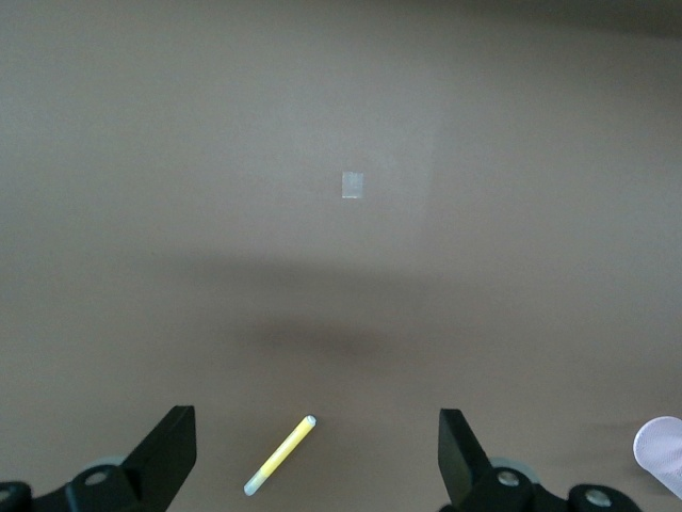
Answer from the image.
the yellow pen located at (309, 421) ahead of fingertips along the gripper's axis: 0.34 metres.
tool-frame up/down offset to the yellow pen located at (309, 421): 0.17 metres down.
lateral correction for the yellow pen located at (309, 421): Left.
